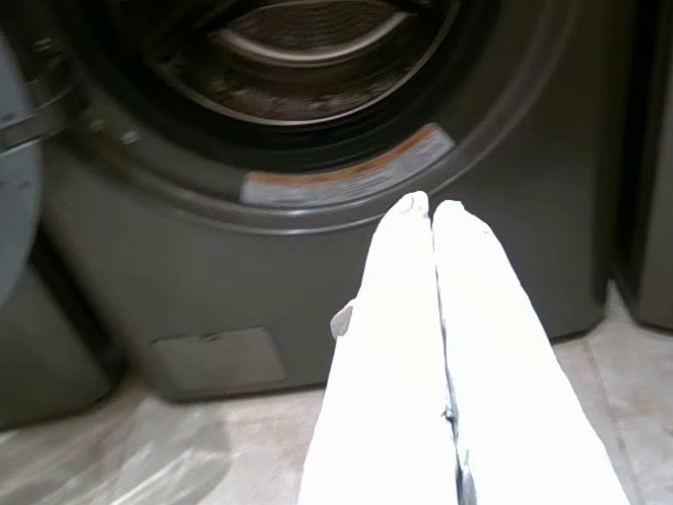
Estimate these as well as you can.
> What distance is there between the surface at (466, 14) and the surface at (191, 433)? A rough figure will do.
Roughly 663 millimetres
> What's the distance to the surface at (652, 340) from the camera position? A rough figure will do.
Roughly 900 millimetres
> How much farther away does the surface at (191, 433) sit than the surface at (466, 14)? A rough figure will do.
Roughly 284 millimetres
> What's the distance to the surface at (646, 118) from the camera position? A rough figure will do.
Roughly 721 millimetres
